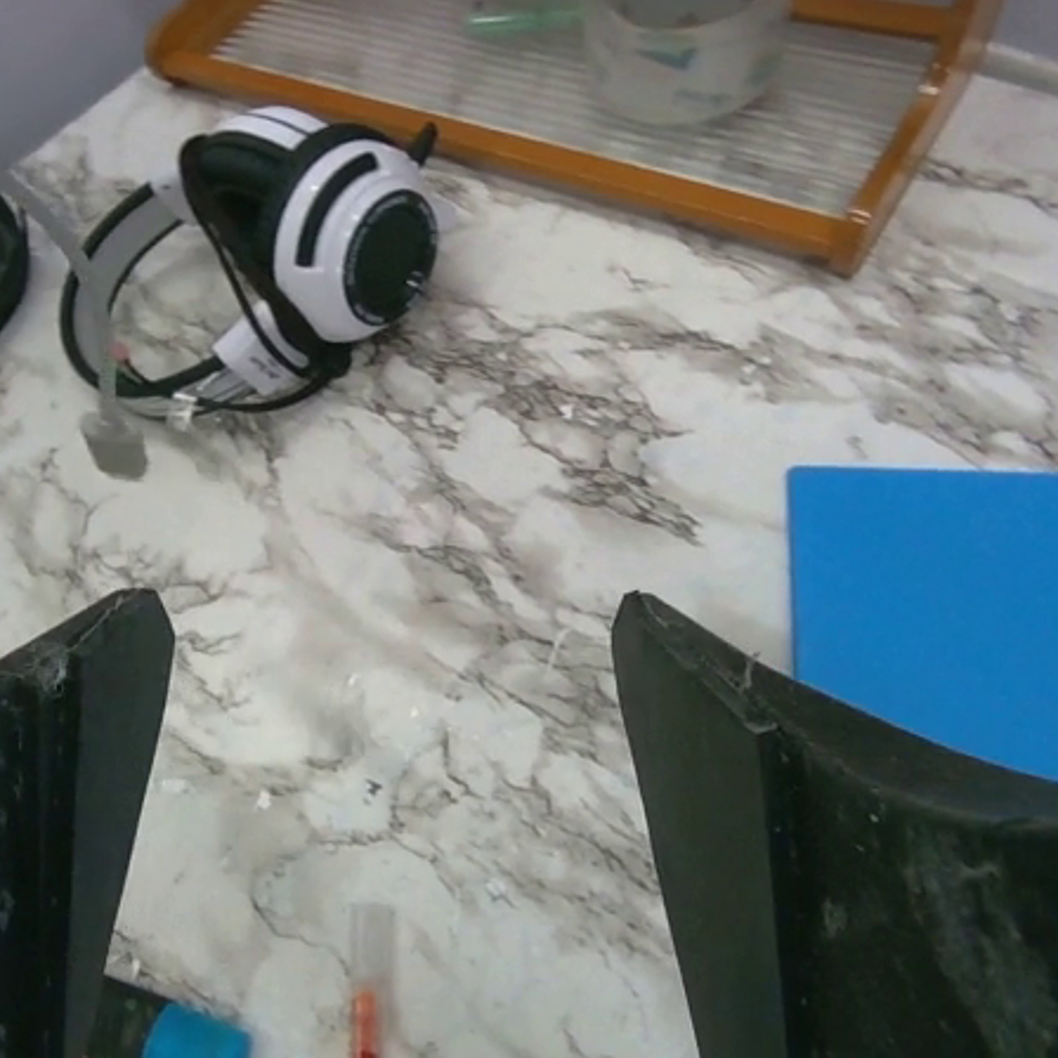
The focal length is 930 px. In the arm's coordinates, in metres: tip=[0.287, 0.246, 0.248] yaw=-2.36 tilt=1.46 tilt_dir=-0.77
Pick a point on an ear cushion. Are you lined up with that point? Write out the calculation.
Ear cushion: pixel (338, 135)
Spot straight below the gripper: (535, 892)
Error right in the image ≈ -0.056 m
Error up in the image ≈ 0.316 m
Image right, in the arm's axes = (cos(yaw), sin(yaw)) = (cos(-2.36), sin(-2.36)) = (-0.710, -0.704)
Image up, in the arm's axes = (-sin(yaw), cos(yaw)) = (0.704, -0.710)
Move = error right × image right + error up × image up = -0.056 × (-0.710, -0.704) + 0.316 × (0.704, -0.710) = (0.262, -0.185) m
Goal = tip + move = (0.287, 0.246) + (0.262, -0.185) = (0.549, 0.061) m
Length of the move = √(0.262² + (-0.185)²) = 0.321 m
Lined up (within 0.02 m)? 0.321 ≥ 0.02, so no
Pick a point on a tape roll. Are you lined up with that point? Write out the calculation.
Tape roll: pixel (709, 48)
Spot straight below the gripper: (535, 892)
Error right in the image ≈ 0.129 m
Error up in the image ≈ 0.389 m
Image right, in the arm's axes = (cos(yaw), sin(yaw)) = (cos(-2.36), sin(-2.36)) = (-0.710, -0.704)
Image up, in the arm's axes = (-sin(yaw), cos(yaw)) = (0.704, -0.710)
Move = error right × image right + error up × image up = 0.129 × (-0.710, -0.704) + 0.389 × (0.704, -0.710) = (0.182, -0.367) m
Goal = tip + move = (0.287, 0.246) + (0.182, -0.367) = (0.469, -0.121) m
Length of the move = √(0.182² + (-0.367)²) = 0.410 m
Lined up (within 0.02 m)? 0.410 ≥ 0.02, so no
